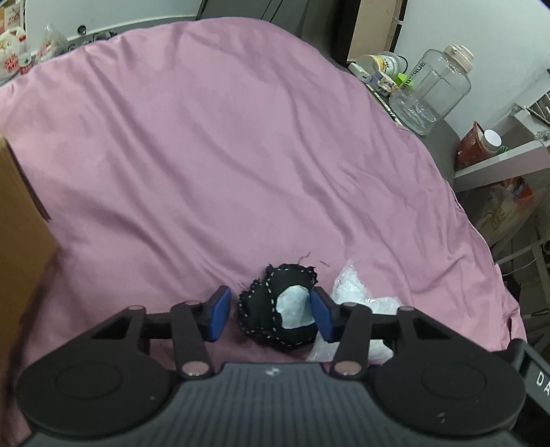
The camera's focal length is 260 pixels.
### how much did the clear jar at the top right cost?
Can't tell from a photo

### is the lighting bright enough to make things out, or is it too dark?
Bright enough

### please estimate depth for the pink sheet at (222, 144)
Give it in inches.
7.6

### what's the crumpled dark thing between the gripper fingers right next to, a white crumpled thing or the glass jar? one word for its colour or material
White

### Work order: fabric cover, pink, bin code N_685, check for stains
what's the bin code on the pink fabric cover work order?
The bin code is N_685.

